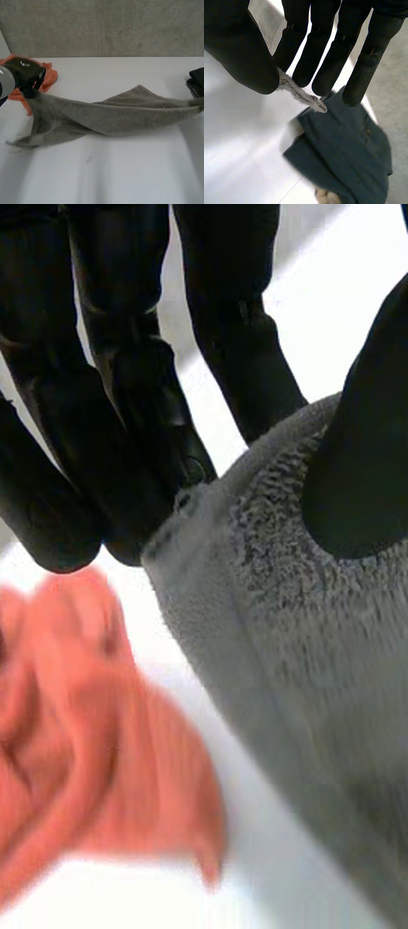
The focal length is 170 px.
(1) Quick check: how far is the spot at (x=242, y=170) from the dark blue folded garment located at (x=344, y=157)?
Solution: approx 6.9 in
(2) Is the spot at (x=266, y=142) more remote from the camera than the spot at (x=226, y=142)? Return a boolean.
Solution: true
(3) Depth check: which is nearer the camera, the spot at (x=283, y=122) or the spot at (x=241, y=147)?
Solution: That would be the spot at (x=241, y=147).
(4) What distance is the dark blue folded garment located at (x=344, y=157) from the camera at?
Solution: Looks like 11.9 in.
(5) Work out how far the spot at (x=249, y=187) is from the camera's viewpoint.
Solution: It's about 10.8 in away.
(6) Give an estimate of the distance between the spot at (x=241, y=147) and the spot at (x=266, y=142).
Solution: They're about 1.9 in apart.
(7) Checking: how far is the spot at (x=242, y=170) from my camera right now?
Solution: Looks like 10.7 in.
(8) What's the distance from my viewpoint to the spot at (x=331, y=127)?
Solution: 12.4 in or so.
